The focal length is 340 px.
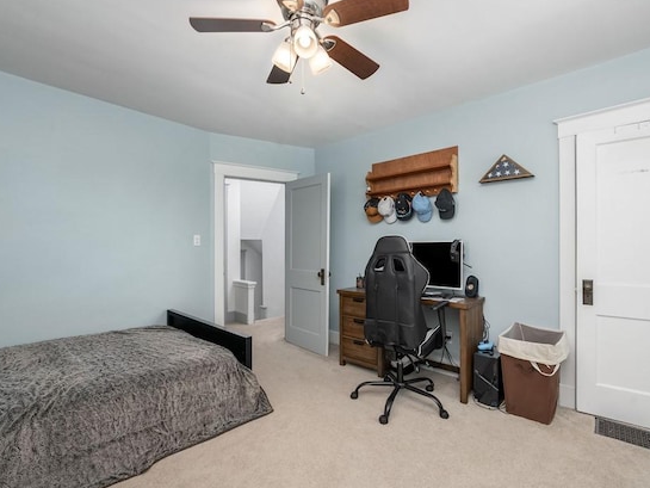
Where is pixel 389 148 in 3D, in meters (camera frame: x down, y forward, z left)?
(-1.02, 3.58, -0.69)

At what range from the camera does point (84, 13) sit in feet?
6.08

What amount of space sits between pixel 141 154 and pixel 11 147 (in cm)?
89

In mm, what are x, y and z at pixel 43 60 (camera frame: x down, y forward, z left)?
(-1236, 2350, 1891)

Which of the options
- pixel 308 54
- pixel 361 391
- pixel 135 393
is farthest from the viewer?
pixel 361 391

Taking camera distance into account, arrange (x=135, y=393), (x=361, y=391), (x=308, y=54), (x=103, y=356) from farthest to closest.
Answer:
(x=361, y=391)
(x=103, y=356)
(x=135, y=393)
(x=308, y=54)

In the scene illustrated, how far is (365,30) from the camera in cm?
194

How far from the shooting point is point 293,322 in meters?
4.11

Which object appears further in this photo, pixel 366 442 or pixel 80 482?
pixel 366 442

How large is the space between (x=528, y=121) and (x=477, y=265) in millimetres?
1224

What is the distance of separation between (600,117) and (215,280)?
3668 mm

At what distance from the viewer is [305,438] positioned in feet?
6.87

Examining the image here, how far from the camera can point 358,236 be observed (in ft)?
12.7

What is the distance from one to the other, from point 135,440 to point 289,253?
2.57 m

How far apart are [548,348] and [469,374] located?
0.65 meters

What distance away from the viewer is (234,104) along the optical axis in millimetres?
2995

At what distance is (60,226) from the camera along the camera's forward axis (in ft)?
9.14

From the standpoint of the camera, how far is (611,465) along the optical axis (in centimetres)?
174

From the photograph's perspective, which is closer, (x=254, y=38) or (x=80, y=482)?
(x=80, y=482)

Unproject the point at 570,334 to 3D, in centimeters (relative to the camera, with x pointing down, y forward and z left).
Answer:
(66, 238, -179)

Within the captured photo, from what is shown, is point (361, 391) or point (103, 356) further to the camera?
point (361, 391)

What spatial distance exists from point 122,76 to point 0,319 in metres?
1.98

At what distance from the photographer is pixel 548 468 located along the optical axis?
175 centimetres
